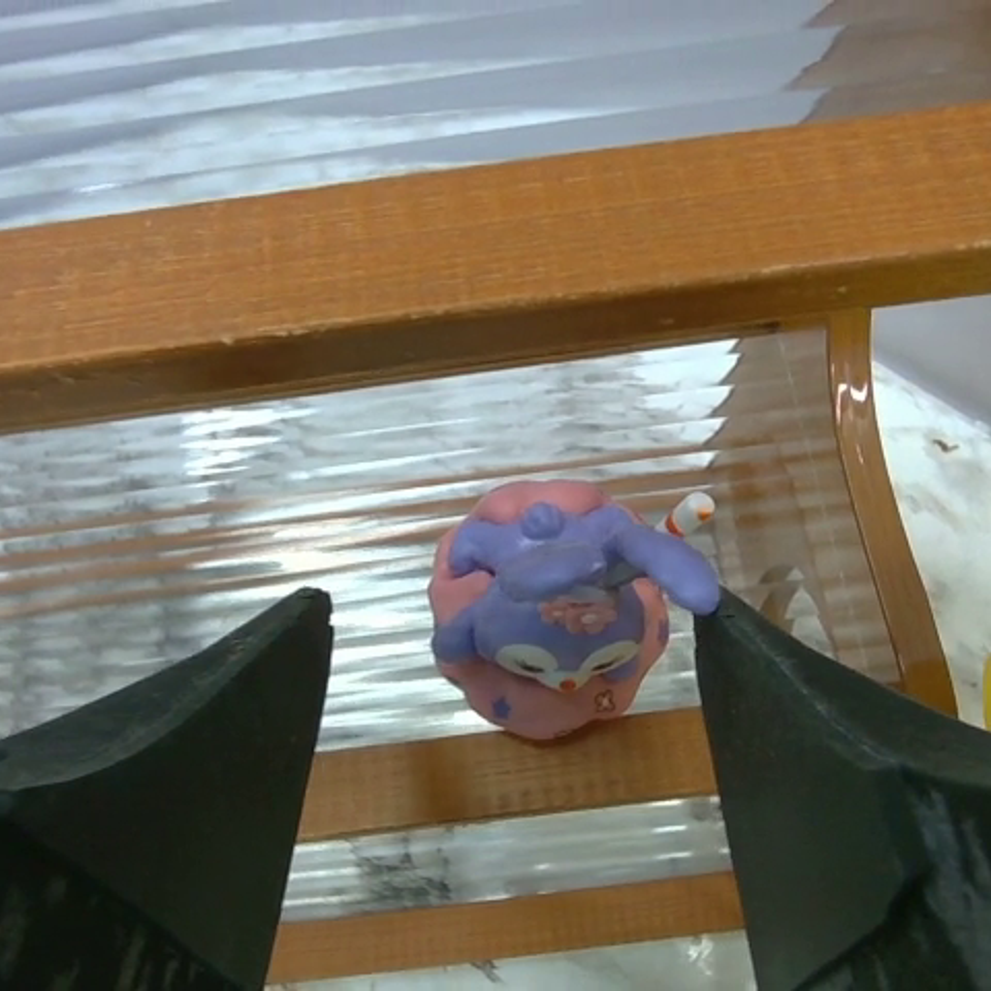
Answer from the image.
Distance of the small purple plastic figurine from the lens in cm? Round it.
Answer:
15 centimetres
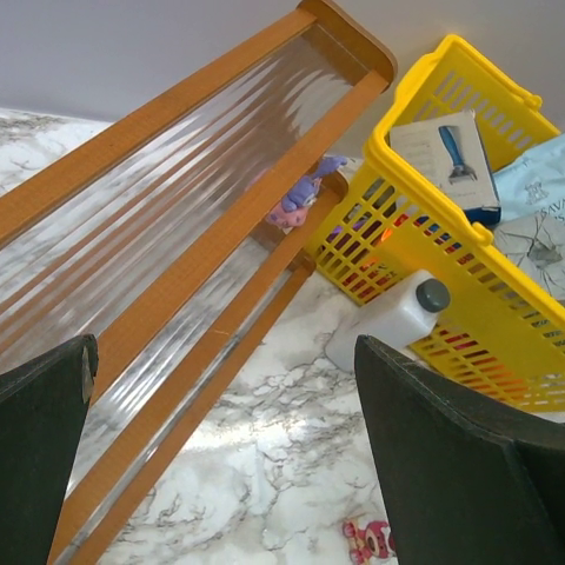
Distance of the small purple plastic figurine from the lens in cm? Round it.
Answer:
45 centimetres
